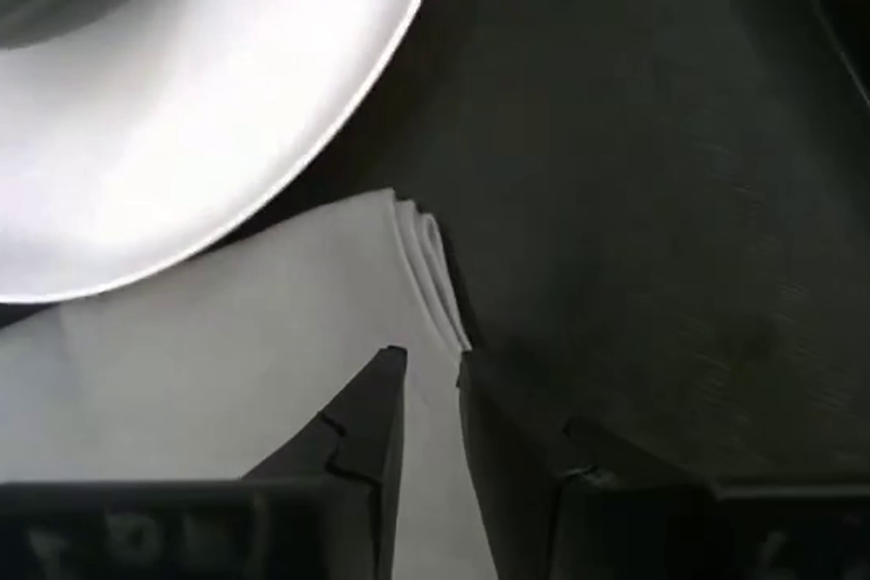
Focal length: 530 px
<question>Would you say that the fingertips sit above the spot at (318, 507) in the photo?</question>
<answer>yes</answer>
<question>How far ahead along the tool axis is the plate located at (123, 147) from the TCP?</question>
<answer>around 6.8 cm</answer>
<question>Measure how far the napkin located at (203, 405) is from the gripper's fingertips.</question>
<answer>around 7.1 cm</answer>
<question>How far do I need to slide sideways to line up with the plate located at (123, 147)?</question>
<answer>9.3 cm to the left</answer>
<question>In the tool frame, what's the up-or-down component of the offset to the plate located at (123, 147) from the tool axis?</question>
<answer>4.0 cm up</answer>
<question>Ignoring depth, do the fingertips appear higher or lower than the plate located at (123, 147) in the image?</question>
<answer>lower</answer>
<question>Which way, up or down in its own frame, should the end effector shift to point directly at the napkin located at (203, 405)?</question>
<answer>down</answer>
